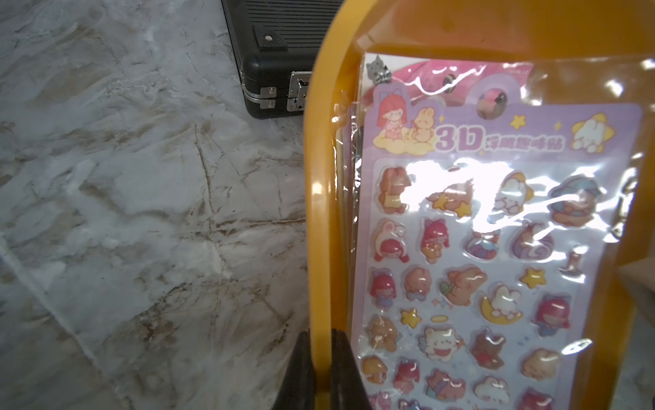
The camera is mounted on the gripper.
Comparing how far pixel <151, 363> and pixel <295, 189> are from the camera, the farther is pixel <295, 189>.
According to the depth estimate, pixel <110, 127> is 20.0 cm from the camera.
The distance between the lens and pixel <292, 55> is 19.0 cm.
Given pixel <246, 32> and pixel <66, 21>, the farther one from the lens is pixel <66, 21>.
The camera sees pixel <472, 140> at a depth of 9.5 cm.
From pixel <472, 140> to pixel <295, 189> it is 14.9 cm.
